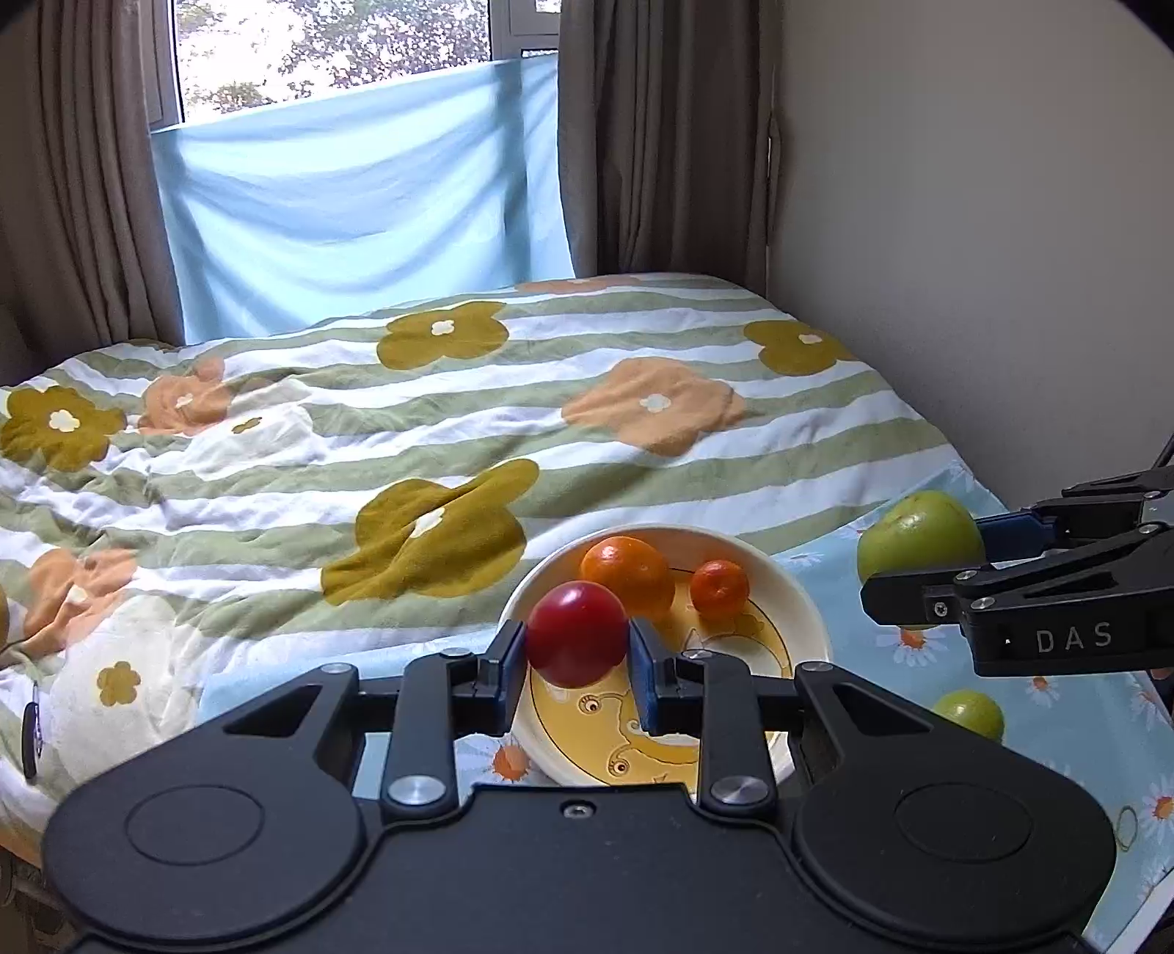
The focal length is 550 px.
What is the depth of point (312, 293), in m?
1.297
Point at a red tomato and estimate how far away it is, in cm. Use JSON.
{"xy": [577, 630], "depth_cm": 13.8}
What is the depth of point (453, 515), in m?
0.659
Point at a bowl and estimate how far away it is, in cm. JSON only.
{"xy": [585, 737], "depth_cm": 29.2}
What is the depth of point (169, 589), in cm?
59.8
